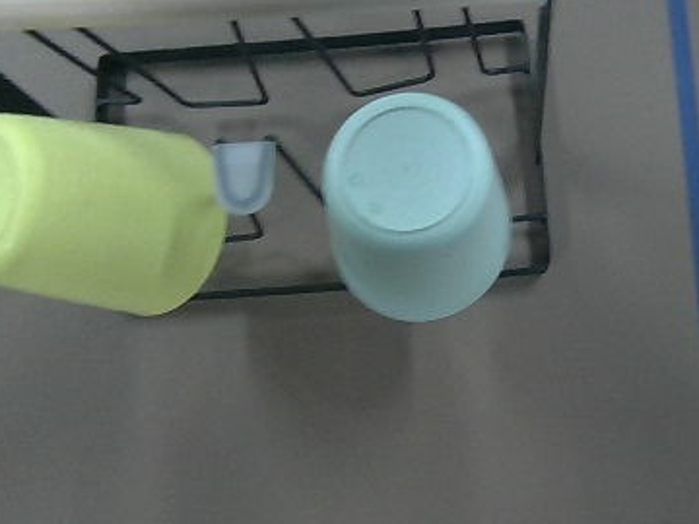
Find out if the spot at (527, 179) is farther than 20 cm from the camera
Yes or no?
yes
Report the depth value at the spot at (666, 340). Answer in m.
0.429 m
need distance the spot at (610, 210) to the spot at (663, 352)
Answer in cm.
7.6 cm
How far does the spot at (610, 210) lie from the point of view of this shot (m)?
0.446 m
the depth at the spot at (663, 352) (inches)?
16.9 in
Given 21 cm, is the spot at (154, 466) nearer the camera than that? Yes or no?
no
